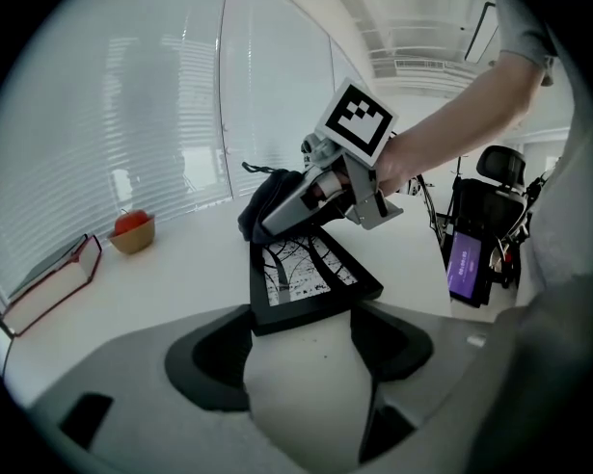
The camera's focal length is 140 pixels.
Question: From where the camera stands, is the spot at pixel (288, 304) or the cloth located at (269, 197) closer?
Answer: spot at pixel (288, 304)

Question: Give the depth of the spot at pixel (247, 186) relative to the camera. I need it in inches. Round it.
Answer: 25

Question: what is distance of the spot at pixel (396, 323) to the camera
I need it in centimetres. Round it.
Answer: 6

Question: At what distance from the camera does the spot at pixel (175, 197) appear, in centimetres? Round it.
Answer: 41

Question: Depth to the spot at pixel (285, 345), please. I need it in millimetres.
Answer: 92

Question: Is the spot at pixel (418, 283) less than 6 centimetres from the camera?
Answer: Nope

